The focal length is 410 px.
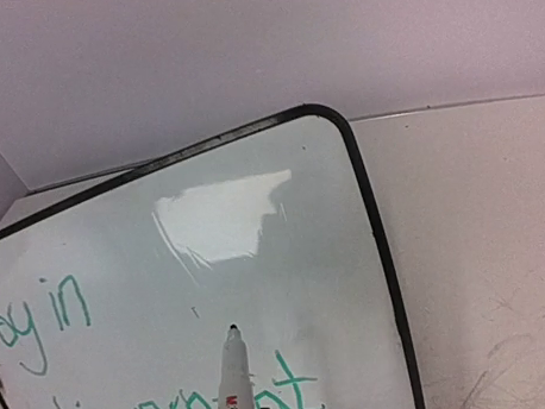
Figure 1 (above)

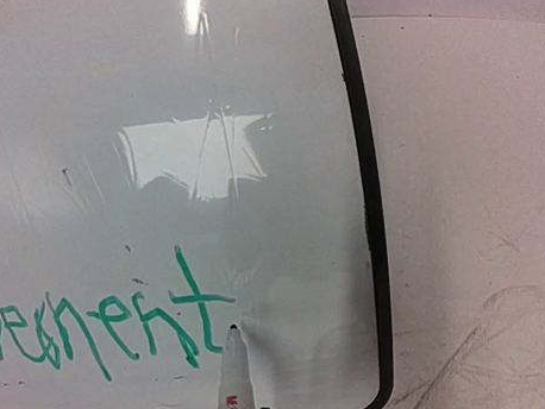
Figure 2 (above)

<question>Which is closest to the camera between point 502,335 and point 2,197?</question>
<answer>point 2,197</answer>
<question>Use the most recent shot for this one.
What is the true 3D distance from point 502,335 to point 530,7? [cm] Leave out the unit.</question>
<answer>42.6</answer>
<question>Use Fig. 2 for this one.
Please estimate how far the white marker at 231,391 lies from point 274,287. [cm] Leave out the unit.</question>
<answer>5.3</answer>
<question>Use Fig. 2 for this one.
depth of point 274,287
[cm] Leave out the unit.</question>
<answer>14.9</answer>
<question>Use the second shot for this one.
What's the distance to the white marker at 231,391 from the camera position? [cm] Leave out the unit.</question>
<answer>10.1</answer>
